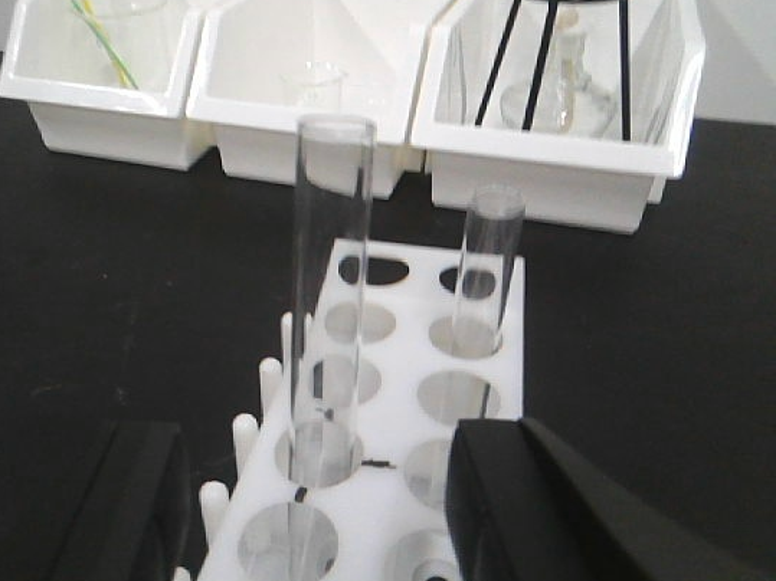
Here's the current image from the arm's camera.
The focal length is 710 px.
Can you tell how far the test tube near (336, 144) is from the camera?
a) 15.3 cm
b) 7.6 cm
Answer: a
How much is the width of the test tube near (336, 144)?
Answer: 1.6 cm.
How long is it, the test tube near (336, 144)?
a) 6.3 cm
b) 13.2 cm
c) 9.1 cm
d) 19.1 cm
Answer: c
